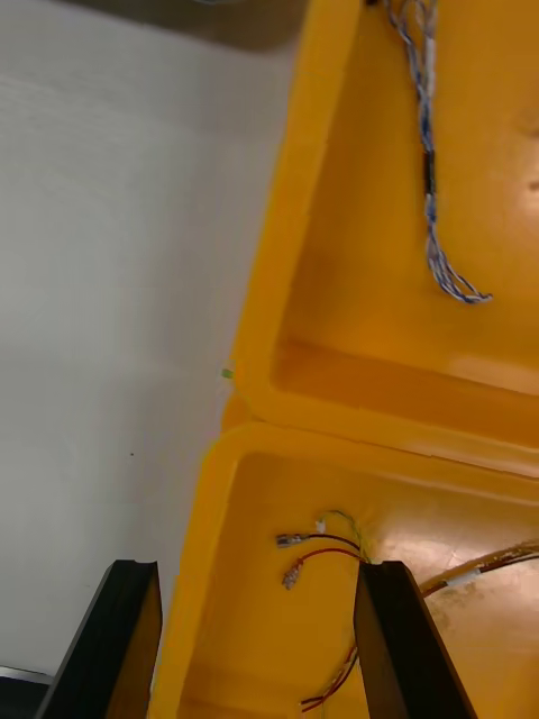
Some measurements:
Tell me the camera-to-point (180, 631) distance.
Around 0.233 meters
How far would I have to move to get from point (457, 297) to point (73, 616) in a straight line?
Around 0.337 meters
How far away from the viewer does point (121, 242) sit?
Around 0.230 meters
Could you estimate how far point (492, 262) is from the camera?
Around 0.228 meters
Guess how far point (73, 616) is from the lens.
Around 0.320 meters
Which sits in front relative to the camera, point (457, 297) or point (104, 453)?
Point (457, 297)
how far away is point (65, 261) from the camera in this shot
Around 0.233 meters
